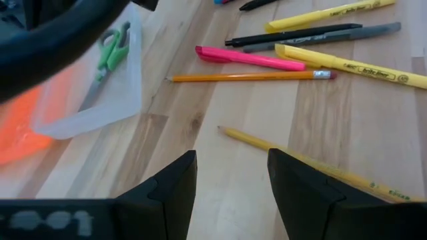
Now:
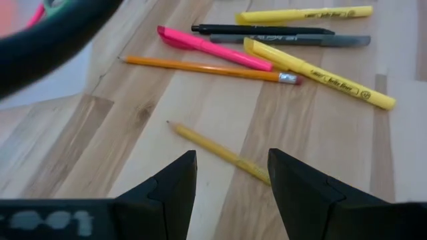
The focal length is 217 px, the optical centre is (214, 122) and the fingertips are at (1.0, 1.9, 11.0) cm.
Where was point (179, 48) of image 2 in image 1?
[216, 62]
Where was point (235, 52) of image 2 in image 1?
[268, 58]
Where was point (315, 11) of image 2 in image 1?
[339, 9]
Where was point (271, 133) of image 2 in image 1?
[313, 126]
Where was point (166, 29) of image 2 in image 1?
[203, 48]
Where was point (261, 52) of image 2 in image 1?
[293, 54]
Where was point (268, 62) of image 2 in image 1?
[301, 62]
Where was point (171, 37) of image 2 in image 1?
[208, 54]
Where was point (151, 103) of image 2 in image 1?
[200, 113]
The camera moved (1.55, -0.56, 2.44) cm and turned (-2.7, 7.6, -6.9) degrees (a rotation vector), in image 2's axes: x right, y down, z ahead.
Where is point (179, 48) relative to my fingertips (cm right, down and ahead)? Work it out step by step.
Match in image 1: (216, 62)
Lens distortion: small
Without the rotation = (216, 62) rotated by (2.7, -7.6, 6.9) degrees = (195, 49)
Parallax in x = 195 - 179 = 16 px
Pixels from centre = 195 - 214 = -19 px
Depth = (focal length * move right - pixels from centre * move ahead) / parallax = (217 * 1.55 - (-19) * 2.44) / 16 = (336.35 - (-46.36)) / 16 = 382.71 / 16 = 23.9 cm
Right of the camera ≈ -4.0 cm
Down from the camera ≈ -8.2 cm
From the fingertips = (right, down, depth) - fingertips = (-4.0, -8.2, 23.9) - (1.0, 1.9, 11.0) = (-5.0, -10.1, 12.9) cm
Is that point where the fingertips would close? no
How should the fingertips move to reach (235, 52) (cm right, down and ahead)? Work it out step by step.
Match in image 1: (268, 58)
Lens distortion: small
Without the rotation = (268, 58) rotated by (2.7, -7.6, 6.9) degrees = (247, 54)
Parallax in x = 247 - 235 = 12 px
Pixels from centre = 247 - 214 = 33 px
Depth = (focal length * move right - pixels from centre * move ahead) / parallax = (217 * 1.55 - 33 * 2.44) / 12 = (336.35 - 80.52) / 12 = 255.83 / 12 = 21.3 cm
Right of the camera = (x - centre x) * depth / focal length = (235 - 214) * 21.3 / 217 = 2.1 cm
Down from the camera = (y - centre y) * depth / focal length = (52 - 122) * 21.3 / 217 = -6.9 cm
From the fingertips = (right, down, depth) - fingertips = (2.1, -6.9, 21.3) - (1.0, 1.9, 11.0) = (1.1, -8.8, 10.3) cm
Is that point where the fingertips would close? no
